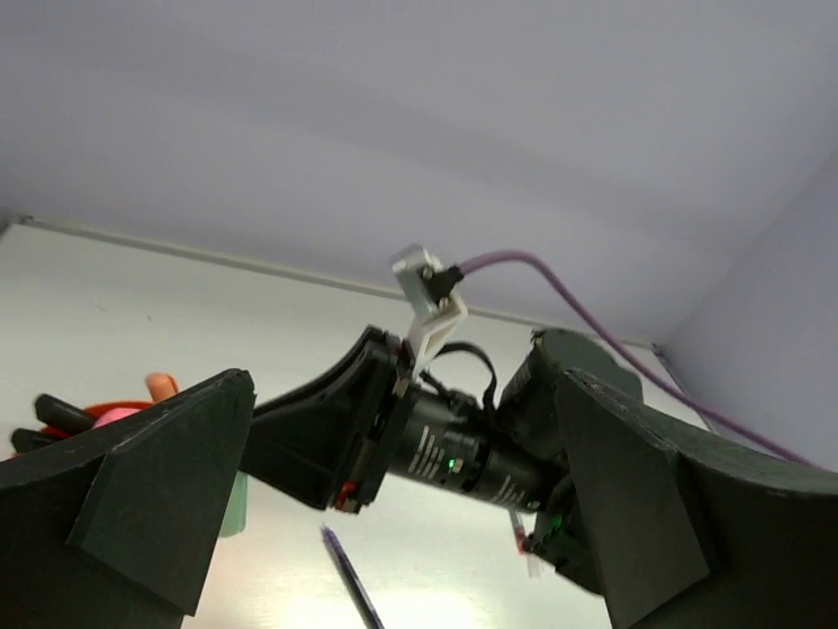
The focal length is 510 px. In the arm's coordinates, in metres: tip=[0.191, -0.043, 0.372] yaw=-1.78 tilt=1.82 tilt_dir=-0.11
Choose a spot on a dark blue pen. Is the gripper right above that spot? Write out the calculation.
Dark blue pen: pixel (350, 577)
Spot straight below the gripper: below the picture
Offset right in the picture ≈ 0.075 m
Offset up in the picture ≈ 0.130 m
Picture right, in the arm's axes = (cos(yaw), sin(yaw)) = (cos(-1.78), sin(-1.78)) = (-0.208, -0.978)
Picture up, in the arm's axes = (-sin(yaw), cos(yaw)) = (0.978, -0.208)
Move = offset right · picture right + offset up · picture up = 0.075 · (-0.208, -0.978) + 0.130 · (0.978, -0.208) = (0.112, -0.100) m
Goal = tip + move = (0.191, -0.043) + (0.112, -0.100) = (0.303, -0.143) m
Distance to move = √(0.112² + (-0.100)²) = 0.150 m
Lined up (within 0.02 m)? 0.150 ≥ 0.02, so no
